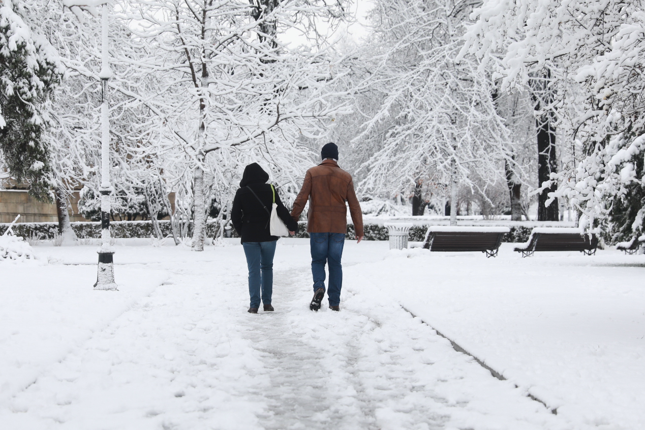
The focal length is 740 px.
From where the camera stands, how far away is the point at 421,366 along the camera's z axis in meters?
6.55

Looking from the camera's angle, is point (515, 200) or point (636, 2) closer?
point (636, 2)

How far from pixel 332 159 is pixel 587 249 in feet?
49.6

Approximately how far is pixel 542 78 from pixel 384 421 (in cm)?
2224

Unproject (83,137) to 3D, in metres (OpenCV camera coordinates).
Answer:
(-7.30, -2.36, 22.45)

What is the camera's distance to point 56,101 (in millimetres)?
21503

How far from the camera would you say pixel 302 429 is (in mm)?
4672

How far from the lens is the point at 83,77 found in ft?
77.0

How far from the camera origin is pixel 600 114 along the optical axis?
367 inches

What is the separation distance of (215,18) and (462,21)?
9915 millimetres

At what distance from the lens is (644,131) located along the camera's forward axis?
16.8 m

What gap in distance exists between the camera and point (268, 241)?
32.3ft

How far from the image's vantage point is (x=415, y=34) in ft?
92.9

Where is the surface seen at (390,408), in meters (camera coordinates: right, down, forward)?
(0.47, 1.34, 5.16)

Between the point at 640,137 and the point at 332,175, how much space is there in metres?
9.53

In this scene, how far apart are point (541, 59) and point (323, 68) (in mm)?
15755

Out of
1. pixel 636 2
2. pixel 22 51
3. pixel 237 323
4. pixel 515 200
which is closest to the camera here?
pixel 636 2

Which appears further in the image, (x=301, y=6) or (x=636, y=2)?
(x=301, y=6)

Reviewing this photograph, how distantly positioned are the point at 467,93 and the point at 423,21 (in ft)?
10.6

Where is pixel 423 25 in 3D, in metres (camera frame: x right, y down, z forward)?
(3.70, -6.97, 27.30)

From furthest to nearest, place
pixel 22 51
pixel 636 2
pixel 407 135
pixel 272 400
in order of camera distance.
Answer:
pixel 407 135 > pixel 22 51 > pixel 636 2 > pixel 272 400

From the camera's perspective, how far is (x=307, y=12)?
24.1 meters

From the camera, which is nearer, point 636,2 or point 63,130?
point 636,2
